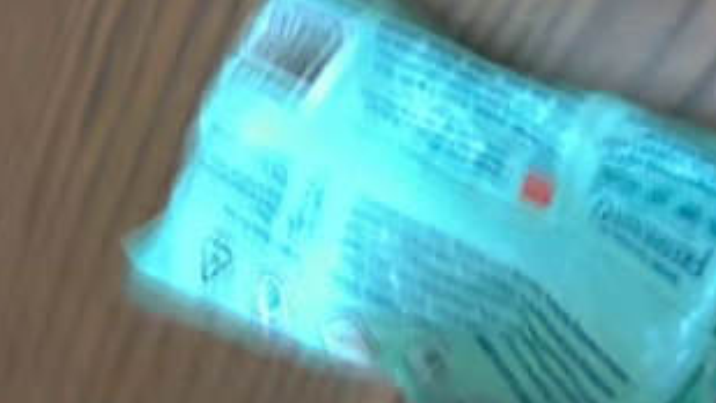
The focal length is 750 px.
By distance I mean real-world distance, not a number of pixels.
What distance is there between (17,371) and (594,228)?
190 mm

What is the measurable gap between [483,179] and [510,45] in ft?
0.115

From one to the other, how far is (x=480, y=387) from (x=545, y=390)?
0.46 inches

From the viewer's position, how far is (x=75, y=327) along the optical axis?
220 mm

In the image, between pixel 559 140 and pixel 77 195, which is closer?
pixel 559 140

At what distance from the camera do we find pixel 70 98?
0.703 ft

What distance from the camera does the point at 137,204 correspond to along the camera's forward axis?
204 mm

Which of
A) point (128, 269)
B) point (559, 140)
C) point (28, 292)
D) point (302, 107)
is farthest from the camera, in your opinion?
point (28, 292)

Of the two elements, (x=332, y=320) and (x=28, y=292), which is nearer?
(x=332, y=320)

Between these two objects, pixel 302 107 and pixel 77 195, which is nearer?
pixel 302 107

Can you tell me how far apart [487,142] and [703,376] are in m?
0.051

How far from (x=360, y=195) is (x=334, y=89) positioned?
0.068ft

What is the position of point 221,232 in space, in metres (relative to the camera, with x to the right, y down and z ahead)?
(-0.027, 0.006, 0.151)

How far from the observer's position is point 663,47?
13.6 centimetres

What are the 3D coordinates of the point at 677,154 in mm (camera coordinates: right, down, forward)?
(51, -8, 118)

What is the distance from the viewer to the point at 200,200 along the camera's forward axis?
156 millimetres

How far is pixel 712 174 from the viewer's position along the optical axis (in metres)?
0.115

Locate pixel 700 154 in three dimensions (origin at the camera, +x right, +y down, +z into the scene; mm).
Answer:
(54, -8, 118)

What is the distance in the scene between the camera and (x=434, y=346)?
13.5 centimetres

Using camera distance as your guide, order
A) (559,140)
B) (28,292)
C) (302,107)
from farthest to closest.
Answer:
(28,292) > (302,107) > (559,140)

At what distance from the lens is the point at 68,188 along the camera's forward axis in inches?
8.56

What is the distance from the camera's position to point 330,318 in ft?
0.471
